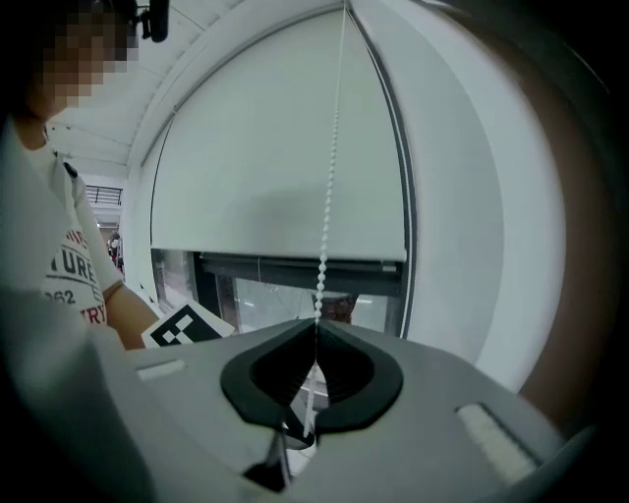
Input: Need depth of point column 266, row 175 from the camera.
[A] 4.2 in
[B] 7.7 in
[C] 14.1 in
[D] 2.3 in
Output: C
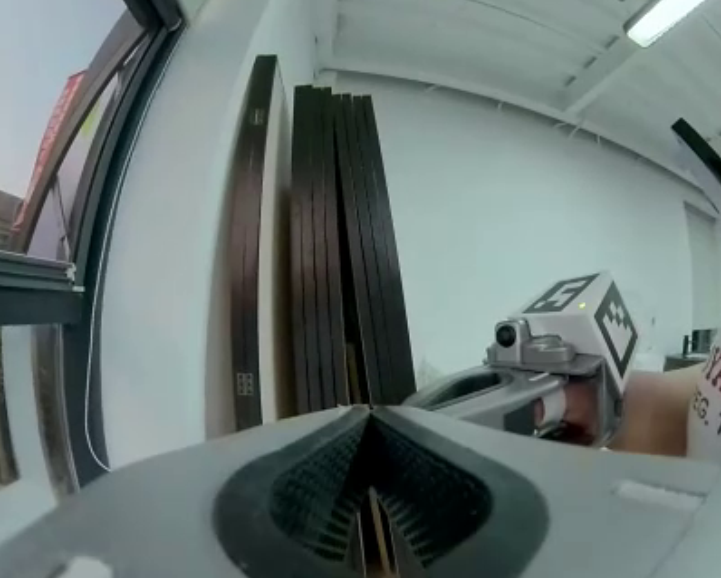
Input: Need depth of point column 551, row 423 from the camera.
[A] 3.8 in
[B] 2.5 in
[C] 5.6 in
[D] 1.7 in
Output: C
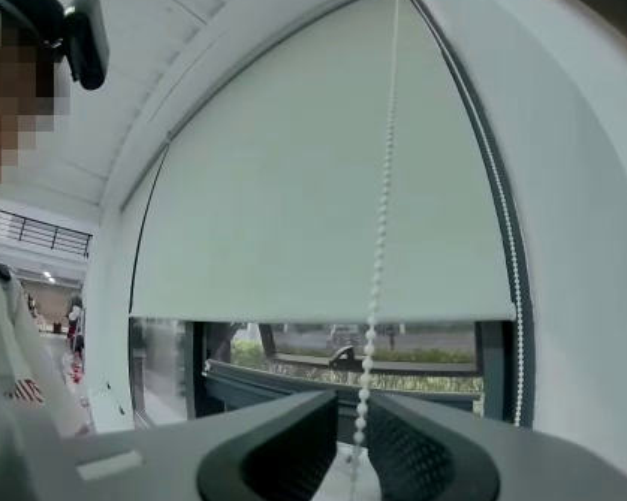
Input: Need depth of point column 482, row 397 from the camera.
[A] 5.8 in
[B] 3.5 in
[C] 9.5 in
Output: C
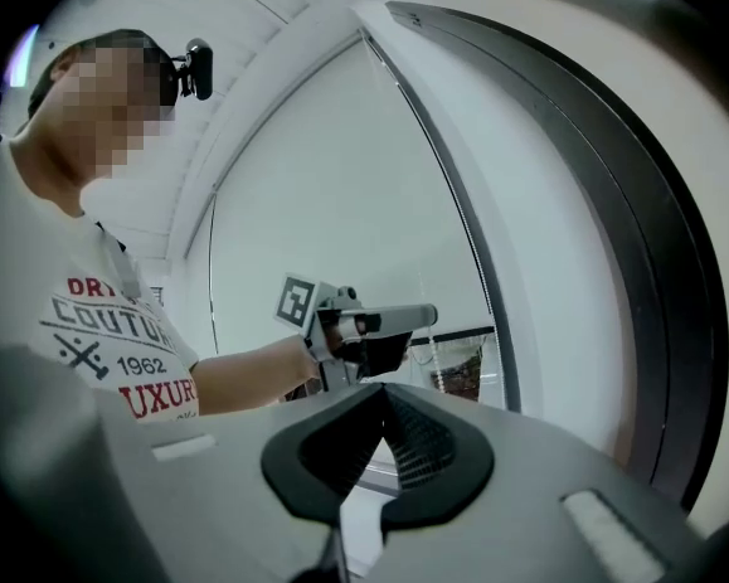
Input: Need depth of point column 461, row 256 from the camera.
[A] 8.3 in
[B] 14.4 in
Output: B
